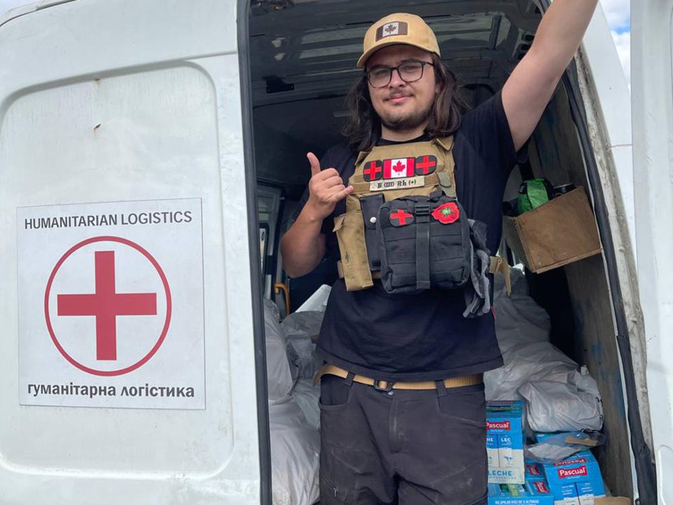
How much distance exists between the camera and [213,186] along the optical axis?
1.20m

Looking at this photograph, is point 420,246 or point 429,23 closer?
point 420,246

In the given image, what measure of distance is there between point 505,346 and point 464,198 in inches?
46.3

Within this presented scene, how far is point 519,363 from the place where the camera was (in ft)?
7.73

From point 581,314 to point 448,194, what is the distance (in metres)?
1.15

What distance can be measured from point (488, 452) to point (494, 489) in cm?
13

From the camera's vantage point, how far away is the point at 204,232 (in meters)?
1.20

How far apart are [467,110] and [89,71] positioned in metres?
1.14

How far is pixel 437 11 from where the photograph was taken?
207 centimetres

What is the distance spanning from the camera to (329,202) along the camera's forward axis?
1492 millimetres

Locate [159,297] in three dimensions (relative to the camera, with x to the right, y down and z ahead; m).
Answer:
(-0.39, 0.10, 1.20)

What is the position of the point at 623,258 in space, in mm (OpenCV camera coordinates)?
(651, 14, 1233)

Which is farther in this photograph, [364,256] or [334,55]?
[334,55]

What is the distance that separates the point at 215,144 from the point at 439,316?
76 cm

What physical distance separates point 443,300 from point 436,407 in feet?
0.95

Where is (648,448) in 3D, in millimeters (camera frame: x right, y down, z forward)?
(672, 421, 1172)

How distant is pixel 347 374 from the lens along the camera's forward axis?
1582 millimetres

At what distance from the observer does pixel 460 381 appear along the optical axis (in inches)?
59.9

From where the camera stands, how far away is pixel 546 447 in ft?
6.89

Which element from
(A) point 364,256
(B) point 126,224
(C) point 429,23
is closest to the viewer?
(B) point 126,224

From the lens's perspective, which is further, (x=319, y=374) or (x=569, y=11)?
(x=319, y=374)

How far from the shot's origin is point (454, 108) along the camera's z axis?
1624 millimetres

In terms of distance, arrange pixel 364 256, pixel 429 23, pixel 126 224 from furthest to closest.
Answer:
pixel 429 23, pixel 364 256, pixel 126 224
